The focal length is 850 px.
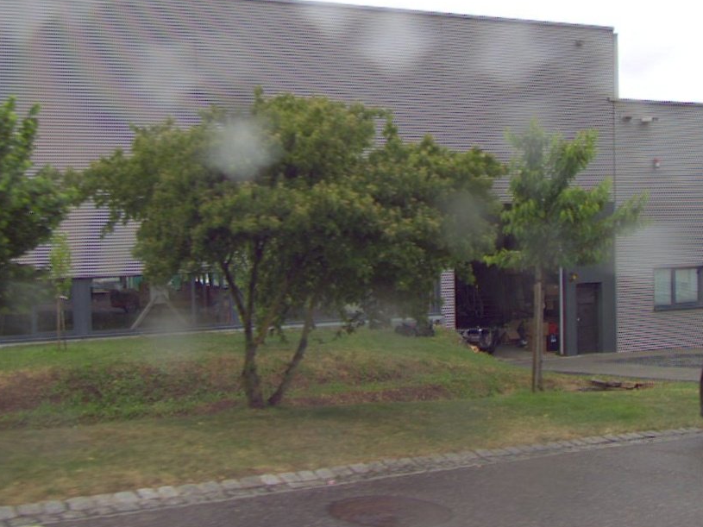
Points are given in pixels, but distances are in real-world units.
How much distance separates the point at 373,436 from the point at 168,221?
2880mm

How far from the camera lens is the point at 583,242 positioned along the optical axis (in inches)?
449

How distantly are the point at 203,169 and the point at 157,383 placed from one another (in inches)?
287

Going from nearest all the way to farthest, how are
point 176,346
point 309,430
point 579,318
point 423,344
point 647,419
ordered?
point 309,430, point 647,419, point 176,346, point 423,344, point 579,318

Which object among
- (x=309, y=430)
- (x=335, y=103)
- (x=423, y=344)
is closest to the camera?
(x=309, y=430)

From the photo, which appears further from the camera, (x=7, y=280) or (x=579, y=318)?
(x=579, y=318)

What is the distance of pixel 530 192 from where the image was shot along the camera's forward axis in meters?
11.5

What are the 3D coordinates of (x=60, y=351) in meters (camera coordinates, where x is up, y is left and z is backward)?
(-1.55, 5.34, -15.04)

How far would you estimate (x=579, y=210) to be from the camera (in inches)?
450

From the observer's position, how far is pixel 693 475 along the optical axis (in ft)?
27.2

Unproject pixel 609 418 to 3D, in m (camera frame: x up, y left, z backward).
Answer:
(-1.62, -2.76, -9.54)

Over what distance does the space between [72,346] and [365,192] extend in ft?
31.7

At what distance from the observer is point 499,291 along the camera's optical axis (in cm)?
3535

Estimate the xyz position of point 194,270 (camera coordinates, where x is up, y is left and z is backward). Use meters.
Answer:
(-0.07, 1.63, -8.63)

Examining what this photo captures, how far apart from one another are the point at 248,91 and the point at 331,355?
8257 mm

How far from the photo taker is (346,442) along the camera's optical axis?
757 cm

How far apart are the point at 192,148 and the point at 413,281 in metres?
3.35

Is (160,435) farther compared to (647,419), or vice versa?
(647,419)

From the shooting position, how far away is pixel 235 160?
792 cm

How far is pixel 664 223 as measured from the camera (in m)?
28.6

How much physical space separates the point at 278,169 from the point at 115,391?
7521 mm

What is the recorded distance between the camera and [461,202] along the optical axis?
8404mm

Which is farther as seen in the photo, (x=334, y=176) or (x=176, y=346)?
(x=176, y=346)
